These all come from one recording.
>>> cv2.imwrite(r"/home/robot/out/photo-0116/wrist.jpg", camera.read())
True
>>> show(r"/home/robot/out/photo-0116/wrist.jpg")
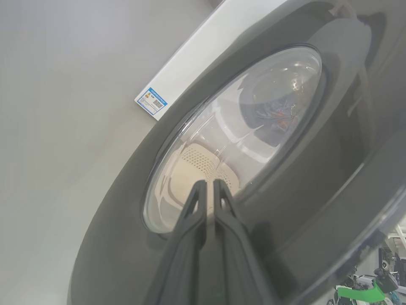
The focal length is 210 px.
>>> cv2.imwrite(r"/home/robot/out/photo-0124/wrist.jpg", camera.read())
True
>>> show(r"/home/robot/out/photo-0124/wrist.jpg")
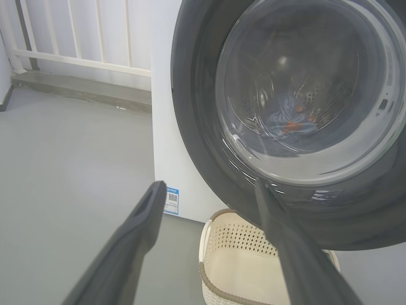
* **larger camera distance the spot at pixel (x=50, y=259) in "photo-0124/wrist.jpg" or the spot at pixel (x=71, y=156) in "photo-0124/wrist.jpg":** spot at pixel (x=71, y=156) in "photo-0124/wrist.jpg"
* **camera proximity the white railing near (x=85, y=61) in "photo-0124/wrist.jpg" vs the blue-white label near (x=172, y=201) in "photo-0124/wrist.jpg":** blue-white label
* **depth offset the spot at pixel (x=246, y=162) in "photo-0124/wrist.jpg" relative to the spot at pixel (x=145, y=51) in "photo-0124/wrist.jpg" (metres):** -0.807
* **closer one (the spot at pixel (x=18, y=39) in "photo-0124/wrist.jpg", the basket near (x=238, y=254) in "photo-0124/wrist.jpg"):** basket near (x=238, y=254) in "photo-0124/wrist.jpg"
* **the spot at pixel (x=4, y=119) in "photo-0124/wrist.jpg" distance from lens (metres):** 1.196
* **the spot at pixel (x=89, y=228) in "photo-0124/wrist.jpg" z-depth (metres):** 0.636
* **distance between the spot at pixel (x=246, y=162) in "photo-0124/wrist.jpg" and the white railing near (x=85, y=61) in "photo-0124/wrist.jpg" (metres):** 1.433
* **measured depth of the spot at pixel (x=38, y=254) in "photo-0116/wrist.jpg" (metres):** 0.483
